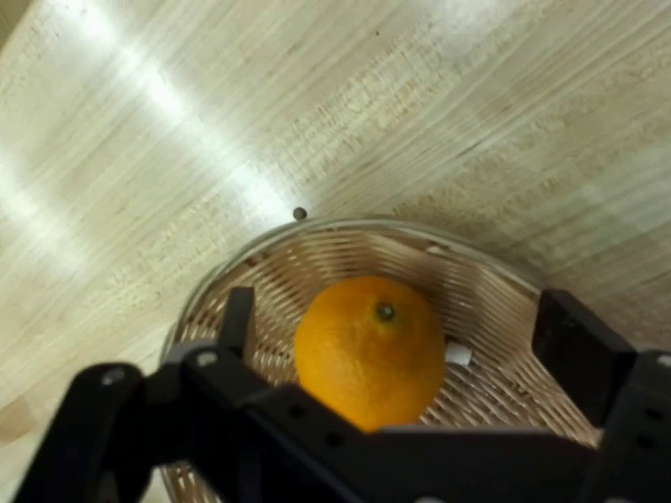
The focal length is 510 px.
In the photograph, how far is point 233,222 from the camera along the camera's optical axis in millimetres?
245

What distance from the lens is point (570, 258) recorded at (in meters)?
0.197

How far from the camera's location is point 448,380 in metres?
0.226

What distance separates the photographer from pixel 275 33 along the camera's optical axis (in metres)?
0.208

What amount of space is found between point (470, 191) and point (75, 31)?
0.200 m

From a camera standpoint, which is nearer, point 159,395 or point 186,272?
point 159,395

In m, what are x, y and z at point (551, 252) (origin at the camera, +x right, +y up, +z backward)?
(0.081, 0.000, -0.199)

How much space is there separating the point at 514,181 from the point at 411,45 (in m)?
0.064

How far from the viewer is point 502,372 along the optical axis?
21.6cm

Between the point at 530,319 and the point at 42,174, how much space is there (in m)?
0.260

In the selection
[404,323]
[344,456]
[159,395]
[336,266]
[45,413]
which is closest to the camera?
[344,456]

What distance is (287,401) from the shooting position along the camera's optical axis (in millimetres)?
91

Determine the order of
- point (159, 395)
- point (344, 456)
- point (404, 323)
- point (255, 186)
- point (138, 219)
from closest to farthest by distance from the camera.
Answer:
point (344, 456) < point (159, 395) < point (404, 323) < point (255, 186) < point (138, 219)

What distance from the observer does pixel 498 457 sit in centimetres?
9.0

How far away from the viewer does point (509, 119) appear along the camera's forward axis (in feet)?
0.620

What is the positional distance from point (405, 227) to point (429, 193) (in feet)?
0.072

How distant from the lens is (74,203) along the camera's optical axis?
277 mm

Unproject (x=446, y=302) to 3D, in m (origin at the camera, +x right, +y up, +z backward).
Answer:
(0.044, -0.021, -0.208)

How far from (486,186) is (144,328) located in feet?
0.668

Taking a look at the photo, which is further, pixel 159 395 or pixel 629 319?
pixel 629 319

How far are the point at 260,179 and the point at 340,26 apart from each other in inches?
2.87

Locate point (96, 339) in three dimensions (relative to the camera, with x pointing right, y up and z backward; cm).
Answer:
(-14.8, -5.4, -30.9)

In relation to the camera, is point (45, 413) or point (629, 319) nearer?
point (629, 319)
